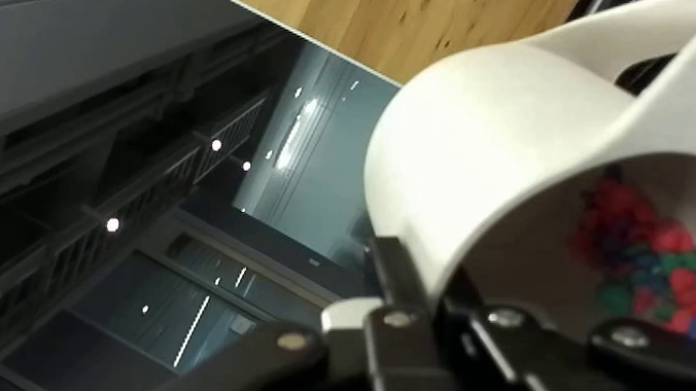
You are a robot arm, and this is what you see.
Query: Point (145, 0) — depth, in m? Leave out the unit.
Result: 3.93
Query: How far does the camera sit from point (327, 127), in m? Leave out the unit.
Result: 6.27
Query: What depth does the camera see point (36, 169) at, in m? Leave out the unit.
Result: 3.85
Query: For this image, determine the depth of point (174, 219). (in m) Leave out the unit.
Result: 6.27
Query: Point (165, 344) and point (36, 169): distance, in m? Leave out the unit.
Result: 2.15
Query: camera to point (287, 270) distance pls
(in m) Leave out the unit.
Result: 6.28
